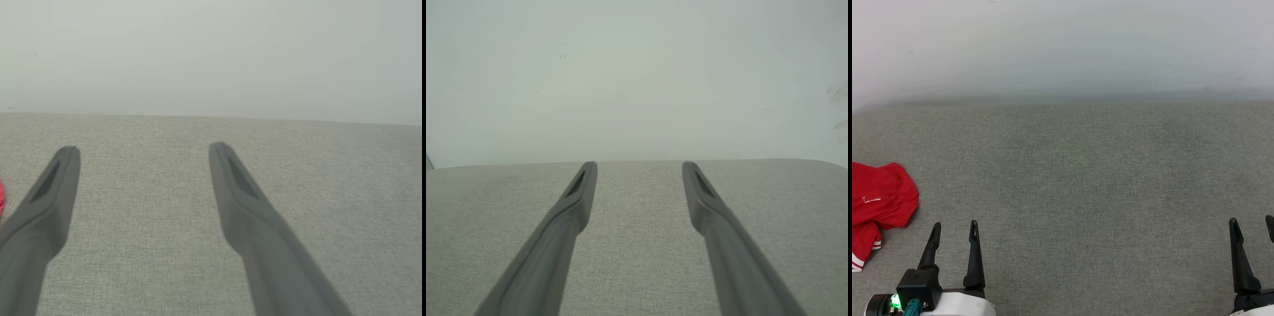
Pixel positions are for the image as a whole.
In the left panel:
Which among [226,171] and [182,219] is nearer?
[226,171]

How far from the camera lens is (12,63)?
55.9cm

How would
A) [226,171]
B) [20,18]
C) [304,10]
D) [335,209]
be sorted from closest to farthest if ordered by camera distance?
[226,171], [335,209], [20,18], [304,10]

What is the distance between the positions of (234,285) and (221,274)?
0.46 inches

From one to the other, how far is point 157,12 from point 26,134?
317mm

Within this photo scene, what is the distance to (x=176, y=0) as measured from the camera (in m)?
0.548

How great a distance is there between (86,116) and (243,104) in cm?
33.2

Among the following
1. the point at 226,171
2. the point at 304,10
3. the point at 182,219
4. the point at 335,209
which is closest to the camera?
the point at 226,171

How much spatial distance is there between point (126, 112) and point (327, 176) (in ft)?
1.353

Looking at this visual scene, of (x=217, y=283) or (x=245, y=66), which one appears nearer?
(x=217, y=283)

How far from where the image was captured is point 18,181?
0.299 meters

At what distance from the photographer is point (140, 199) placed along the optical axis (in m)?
0.300

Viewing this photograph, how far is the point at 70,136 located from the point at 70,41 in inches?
10.30

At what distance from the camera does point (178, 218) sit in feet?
0.940

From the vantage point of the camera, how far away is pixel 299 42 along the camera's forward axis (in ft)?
2.036

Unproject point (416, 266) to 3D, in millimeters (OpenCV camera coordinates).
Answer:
(156, 83, 280)

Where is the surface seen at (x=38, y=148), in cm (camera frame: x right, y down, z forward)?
(-19.9, -0.9, 35.6)

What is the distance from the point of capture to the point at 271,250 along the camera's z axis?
0.234 feet

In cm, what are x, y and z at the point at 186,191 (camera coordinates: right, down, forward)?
(-2.4, 3.2, 32.0)

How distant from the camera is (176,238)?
26.7 centimetres

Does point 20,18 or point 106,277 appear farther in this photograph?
point 20,18

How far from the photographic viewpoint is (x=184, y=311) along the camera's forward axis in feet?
0.723

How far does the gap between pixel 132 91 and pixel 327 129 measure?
356 mm
